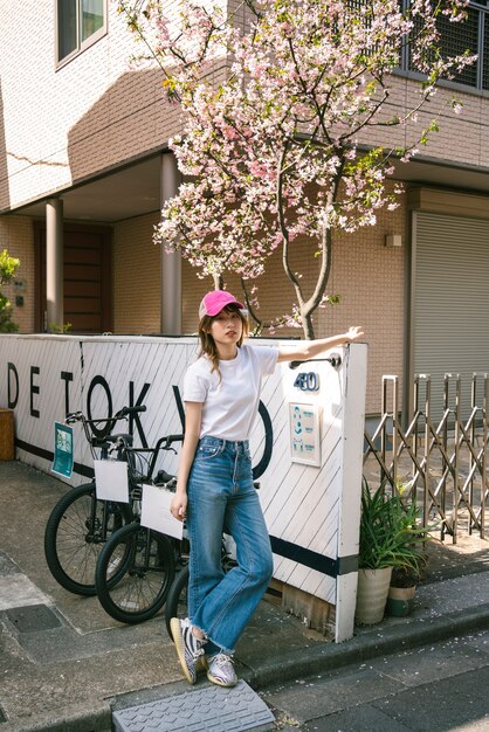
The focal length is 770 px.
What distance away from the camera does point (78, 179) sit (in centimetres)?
1191

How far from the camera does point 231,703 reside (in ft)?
12.3

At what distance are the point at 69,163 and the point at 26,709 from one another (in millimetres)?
9986

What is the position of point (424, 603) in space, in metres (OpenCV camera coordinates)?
(1.17, 1.55, 5.01)

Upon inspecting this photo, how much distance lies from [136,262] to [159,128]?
21.5 feet

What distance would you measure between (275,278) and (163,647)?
805 centimetres

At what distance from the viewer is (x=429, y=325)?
12.6 m

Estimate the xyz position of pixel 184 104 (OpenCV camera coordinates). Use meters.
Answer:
(-0.55, -2.40, 7.08)

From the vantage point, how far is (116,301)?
16.7m

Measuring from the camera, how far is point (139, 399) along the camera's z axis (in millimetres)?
6457

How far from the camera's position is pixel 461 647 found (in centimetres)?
459

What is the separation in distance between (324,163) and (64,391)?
358 cm

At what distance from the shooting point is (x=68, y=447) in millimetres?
5719

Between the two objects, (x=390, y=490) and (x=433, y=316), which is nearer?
(x=390, y=490)

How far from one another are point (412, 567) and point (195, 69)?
4865 mm

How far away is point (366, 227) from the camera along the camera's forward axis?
1167cm

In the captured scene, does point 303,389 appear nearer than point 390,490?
Yes

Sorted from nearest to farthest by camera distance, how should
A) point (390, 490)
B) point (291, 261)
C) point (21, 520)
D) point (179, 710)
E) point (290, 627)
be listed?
point (179, 710), point (290, 627), point (390, 490), point (21, 520), point (291, 261)

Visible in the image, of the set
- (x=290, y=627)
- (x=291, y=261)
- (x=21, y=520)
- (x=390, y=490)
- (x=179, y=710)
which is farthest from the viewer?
(x=291, y=261)

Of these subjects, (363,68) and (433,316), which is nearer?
(363,68)

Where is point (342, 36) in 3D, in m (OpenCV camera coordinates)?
(0.78, -2.63, 6.18)

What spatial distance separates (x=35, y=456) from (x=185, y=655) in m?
5.65

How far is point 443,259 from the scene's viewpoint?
12.7 m
